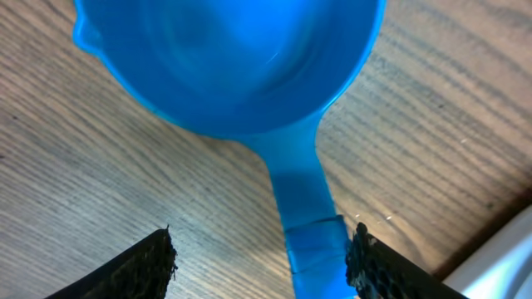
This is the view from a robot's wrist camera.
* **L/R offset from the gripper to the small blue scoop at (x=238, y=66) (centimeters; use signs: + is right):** -1.2
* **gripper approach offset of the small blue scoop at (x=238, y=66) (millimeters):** 58
